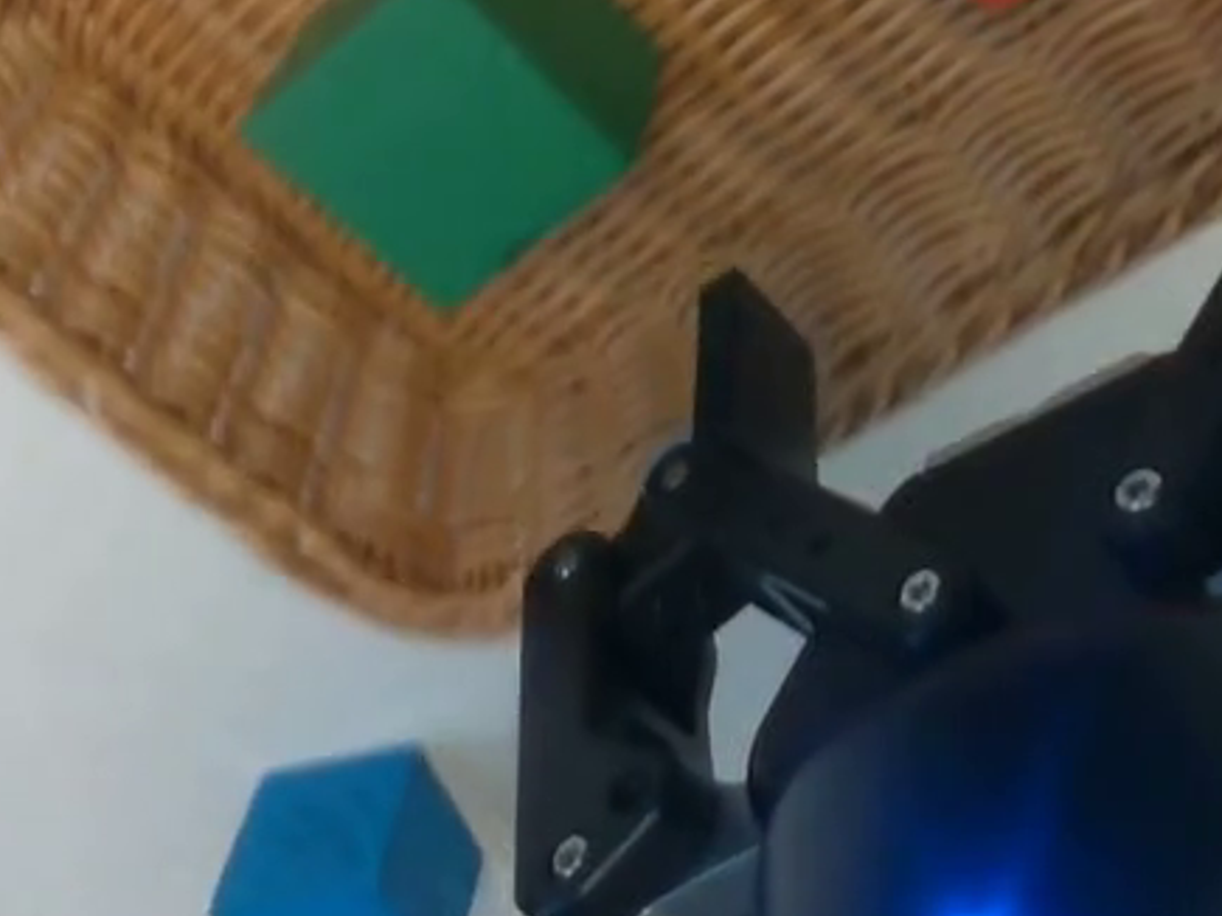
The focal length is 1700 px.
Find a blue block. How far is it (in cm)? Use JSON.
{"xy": [352, 869], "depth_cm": 44.8}
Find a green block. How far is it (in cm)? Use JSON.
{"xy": [464, 96], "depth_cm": 28.8}
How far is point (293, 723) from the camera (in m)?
0.478
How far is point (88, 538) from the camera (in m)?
0.442
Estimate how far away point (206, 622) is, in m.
0.457
